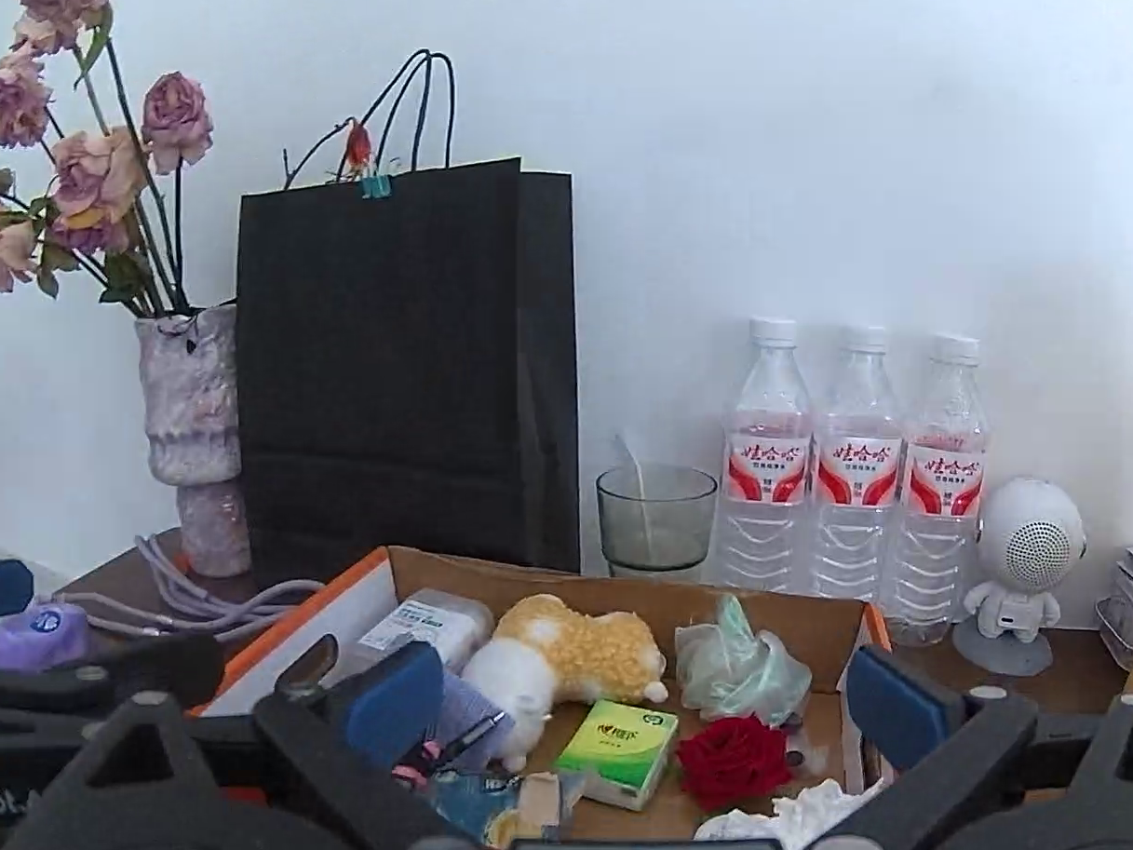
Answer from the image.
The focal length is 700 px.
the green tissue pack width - 2.1 inches.
